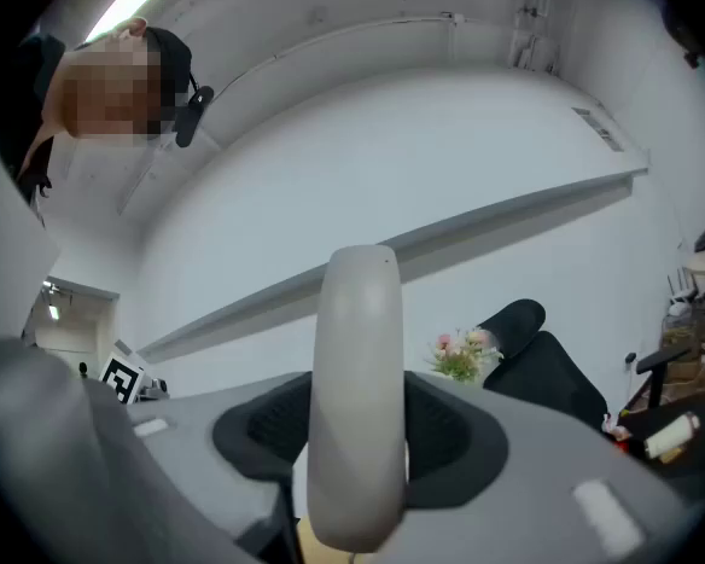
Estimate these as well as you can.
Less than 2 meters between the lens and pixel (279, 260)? Yes.
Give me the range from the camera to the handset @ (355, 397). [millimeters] 85 millimeters.
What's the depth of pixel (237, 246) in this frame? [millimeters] 954 millimeters.
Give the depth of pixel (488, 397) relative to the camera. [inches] 2.3 inches.
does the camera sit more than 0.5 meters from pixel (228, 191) Yes.
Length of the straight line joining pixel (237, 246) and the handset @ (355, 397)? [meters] 1.127 meters.
